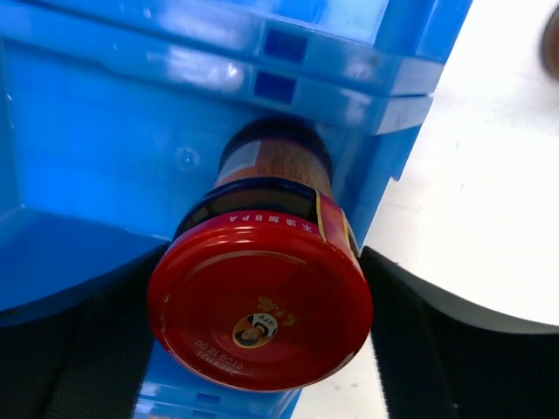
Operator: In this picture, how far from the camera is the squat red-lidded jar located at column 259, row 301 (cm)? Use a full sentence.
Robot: The estimated depth of the squat red-lidded jar located at column 259, row 301 from the camera is 9.4 centimeters.
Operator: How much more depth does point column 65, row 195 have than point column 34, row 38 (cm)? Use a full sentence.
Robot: From the viewpoint, point column 65, row 195 is farther than point column 34, row 38 by approximately 14.3 centimeters.
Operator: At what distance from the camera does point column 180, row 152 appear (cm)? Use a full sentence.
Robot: Along the camera's viewing axis, point column 180, row 152 is 21.7 centimeters out.
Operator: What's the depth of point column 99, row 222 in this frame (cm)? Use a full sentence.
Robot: Point column 99, row 222 appears at a camera distance of 24.2 centimeters.
